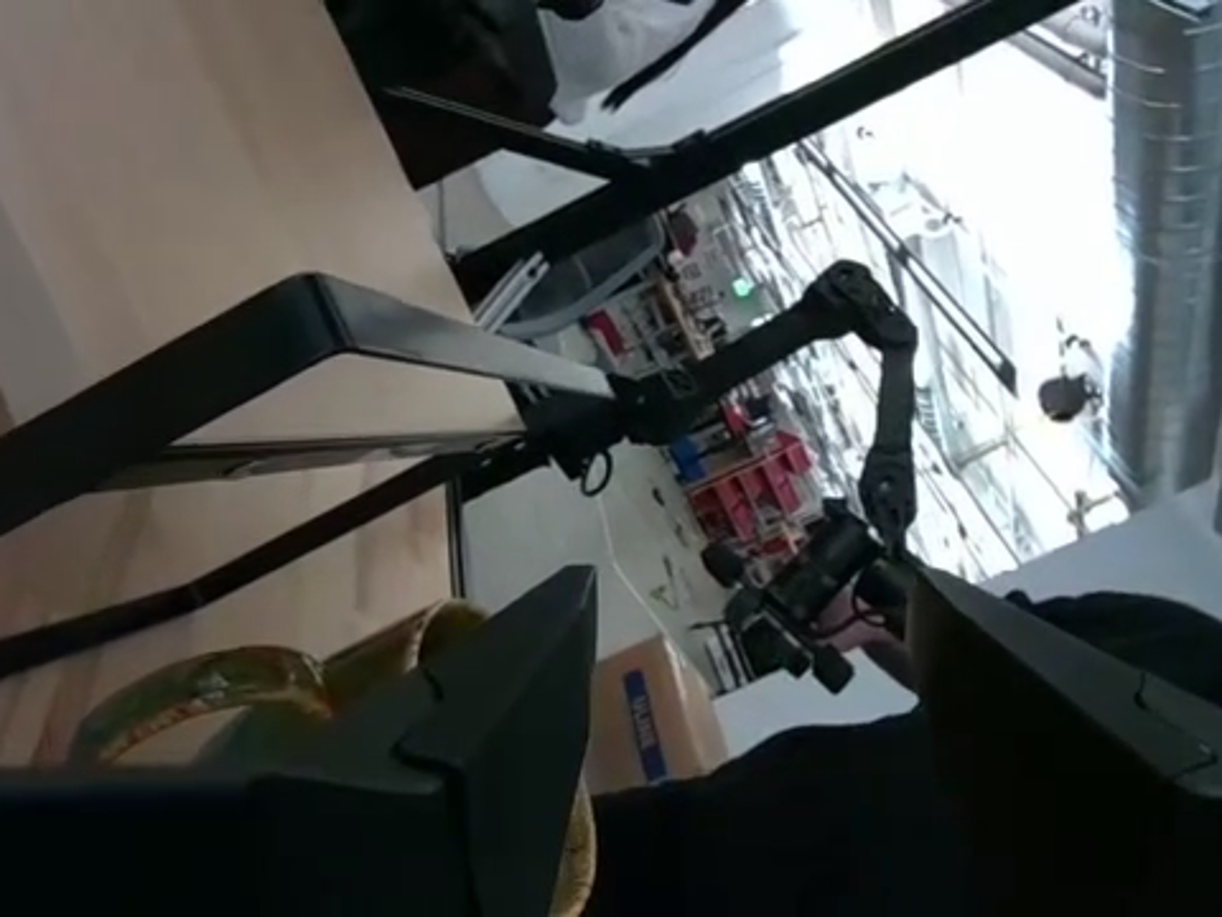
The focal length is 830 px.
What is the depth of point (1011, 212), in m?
3.760
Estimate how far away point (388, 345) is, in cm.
11.0
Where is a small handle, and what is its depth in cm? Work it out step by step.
Pixel: (248, 676)
Edges: (78, 724), (321, 676)
Span in the image = √((321 - 78)² + (724 - 676)²) = 248 px
Real span ≈ 5.7 cm
Distance = focal length × real span / span in the image = 830 × 5.7 / 248 = 19.1 cm
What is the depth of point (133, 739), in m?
0.193
